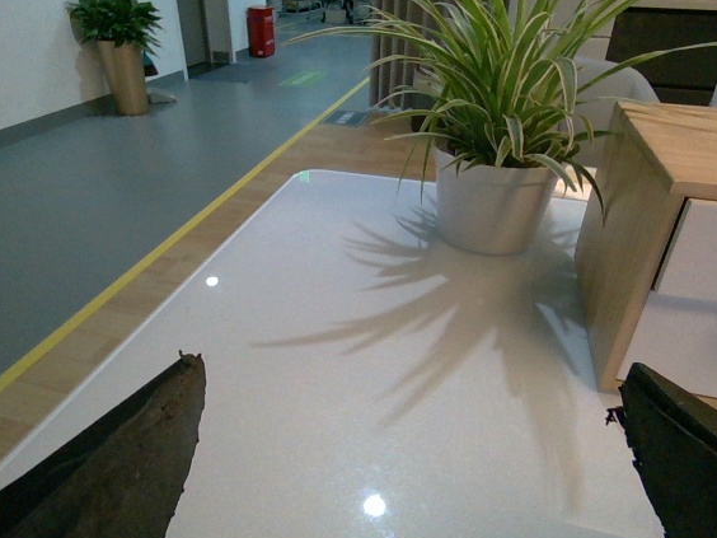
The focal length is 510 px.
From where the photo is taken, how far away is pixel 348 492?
1.256ft

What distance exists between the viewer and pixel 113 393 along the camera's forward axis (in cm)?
46.5

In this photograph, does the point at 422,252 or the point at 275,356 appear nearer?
the point at 275,356

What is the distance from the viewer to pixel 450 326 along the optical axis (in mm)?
564

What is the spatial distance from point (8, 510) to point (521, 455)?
41.4 cm

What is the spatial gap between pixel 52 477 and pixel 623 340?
458mm

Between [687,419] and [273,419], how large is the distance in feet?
1.308

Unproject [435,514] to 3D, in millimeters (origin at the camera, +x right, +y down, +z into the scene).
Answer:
(56, 180, 369)

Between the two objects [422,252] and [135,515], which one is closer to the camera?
[135,515]

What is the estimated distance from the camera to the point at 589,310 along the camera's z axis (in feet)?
1.847

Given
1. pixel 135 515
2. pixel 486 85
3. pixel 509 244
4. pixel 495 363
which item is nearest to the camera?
pixel 135 515

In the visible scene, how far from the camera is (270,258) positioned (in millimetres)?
681

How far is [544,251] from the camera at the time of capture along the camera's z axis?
0.714m

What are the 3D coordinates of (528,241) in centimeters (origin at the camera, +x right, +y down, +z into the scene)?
(23.4, -3.8, 69.6)

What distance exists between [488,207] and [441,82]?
173mm

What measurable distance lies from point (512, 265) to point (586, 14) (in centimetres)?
31.2

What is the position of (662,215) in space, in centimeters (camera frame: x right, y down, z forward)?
(22.7, -4.0, 37.4)

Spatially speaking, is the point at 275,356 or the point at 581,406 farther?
the point at 275,356

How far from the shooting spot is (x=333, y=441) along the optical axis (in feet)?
1.390

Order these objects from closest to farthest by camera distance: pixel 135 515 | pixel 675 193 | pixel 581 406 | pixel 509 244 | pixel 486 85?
1. pixel 135 515
2. pixel 675 193
3. pixel 581 406
4. pixel 486 85
5. pixel 509 244

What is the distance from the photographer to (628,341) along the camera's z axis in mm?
434

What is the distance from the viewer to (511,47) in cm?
55.4

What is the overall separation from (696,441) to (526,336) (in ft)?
1.615
